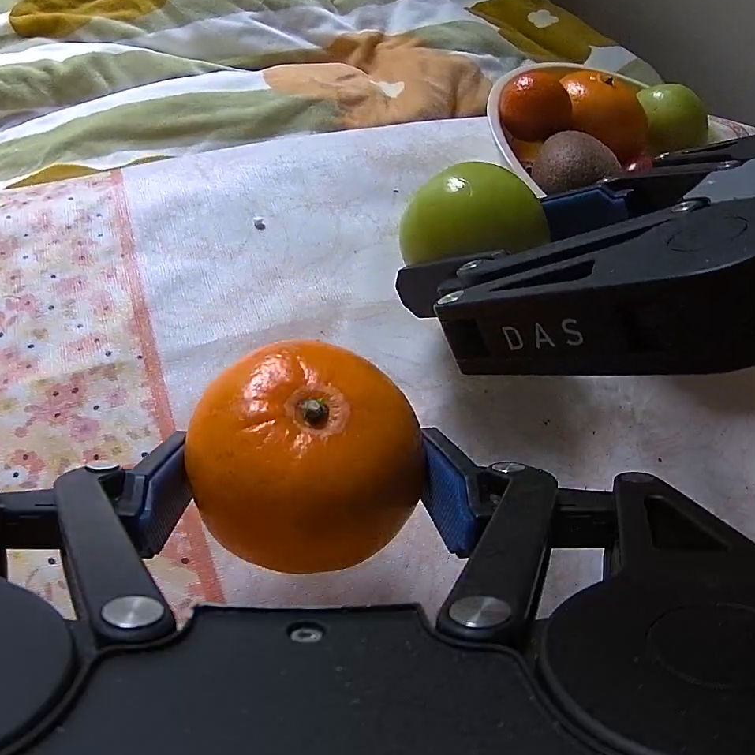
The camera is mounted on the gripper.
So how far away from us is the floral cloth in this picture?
223 millimeters.

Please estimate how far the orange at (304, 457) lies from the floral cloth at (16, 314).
163 millimeters.

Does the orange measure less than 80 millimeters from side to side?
Yes.

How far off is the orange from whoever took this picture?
115 millimeters.

